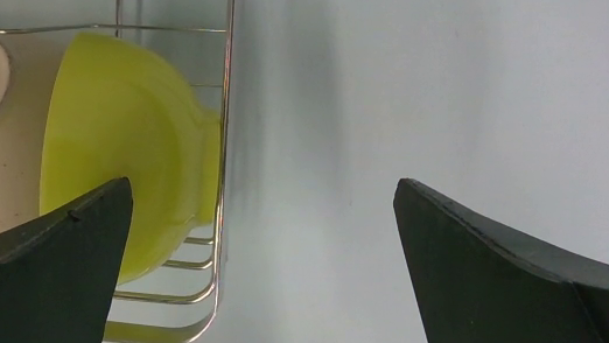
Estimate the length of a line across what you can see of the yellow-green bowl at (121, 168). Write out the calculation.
True size ≈ 7.0 cm
Opposite edges: (43, 149), (219, 175)
Size in the image = √((219 − 43)² + (175 − 149)²) = 178 px
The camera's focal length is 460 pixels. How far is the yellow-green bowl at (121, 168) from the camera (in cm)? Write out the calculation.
Distance = focal length × true size / size in the image = 460 × 7.0 / 178 = 18.1 cm
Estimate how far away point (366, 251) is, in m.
0.274
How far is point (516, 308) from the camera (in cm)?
7.7
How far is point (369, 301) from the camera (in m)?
0.276
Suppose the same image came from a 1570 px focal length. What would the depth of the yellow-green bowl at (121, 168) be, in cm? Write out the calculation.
Distance = focal length × true size / size in the image = 1570 × 7.0 / 178 = 61.7 cm
